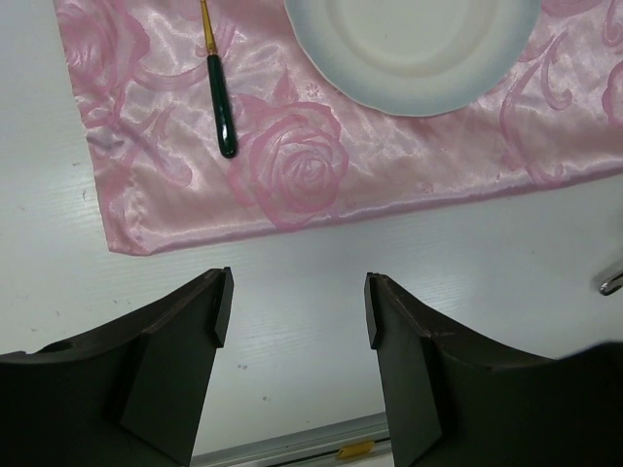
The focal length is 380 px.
distance camera the white tabletop at pixel [438, 252]
Answer in cm.
37.2 cm
need distance the green-handled utensil at pixel [219, 97] to the white tabletop at pixel [438, 252]
Answer in cm.
24.5 cm
How far is the surface at [613, 283] from where the picture was taken? Answer in cm.
39.8 cm
